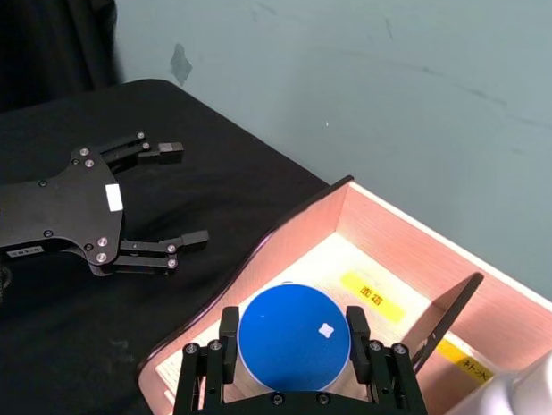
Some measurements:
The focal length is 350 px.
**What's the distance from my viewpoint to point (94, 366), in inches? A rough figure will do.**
I'd estimate 11 in.

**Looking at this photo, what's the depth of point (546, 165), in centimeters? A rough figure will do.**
I'd say 29 cm.

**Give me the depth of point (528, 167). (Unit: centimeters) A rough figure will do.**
Around 31 cm.

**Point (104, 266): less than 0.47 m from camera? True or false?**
True

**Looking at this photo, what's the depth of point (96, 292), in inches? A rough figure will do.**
It's about 13 in away.

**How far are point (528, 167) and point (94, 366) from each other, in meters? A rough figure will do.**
0.40 m or so.

